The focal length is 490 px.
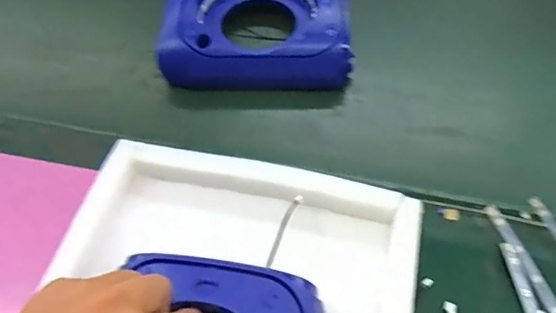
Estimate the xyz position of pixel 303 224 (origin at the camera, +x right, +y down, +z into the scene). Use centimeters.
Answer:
(2.3, 6.1, 44.7)

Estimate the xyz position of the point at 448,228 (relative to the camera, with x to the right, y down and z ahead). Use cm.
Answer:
(16.3, 6.8, 47.5)

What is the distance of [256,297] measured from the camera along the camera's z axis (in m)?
0.365

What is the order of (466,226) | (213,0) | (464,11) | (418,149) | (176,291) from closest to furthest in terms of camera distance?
1. (176,291)
2. (466,226)
3. (418,149)
4. (213,0)
5. (464,11)

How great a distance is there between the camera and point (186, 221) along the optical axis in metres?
0.497

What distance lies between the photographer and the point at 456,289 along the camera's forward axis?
43.7 cm

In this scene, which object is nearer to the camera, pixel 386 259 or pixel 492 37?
pixel 386 259

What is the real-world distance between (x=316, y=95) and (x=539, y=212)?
0.268 meters

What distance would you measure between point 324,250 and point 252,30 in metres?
0.350

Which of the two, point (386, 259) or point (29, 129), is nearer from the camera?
point (386, 259)

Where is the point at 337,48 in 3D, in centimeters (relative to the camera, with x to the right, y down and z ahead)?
(6.7, -12.2, 55.4)

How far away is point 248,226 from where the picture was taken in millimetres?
514

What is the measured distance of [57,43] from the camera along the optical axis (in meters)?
0.769

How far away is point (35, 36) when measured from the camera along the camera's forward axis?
0.766 metres

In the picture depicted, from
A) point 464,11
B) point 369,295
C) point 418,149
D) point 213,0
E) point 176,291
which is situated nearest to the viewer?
point 176,291

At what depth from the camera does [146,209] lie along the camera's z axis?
0.479 m

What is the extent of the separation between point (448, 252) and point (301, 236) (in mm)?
138

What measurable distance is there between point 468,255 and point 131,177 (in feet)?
1.058

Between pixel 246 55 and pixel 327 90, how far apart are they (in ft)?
0.347

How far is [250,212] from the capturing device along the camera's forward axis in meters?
0.516

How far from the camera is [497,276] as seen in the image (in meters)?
0.445

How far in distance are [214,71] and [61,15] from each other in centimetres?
37.2

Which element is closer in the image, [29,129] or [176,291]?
[176,291]
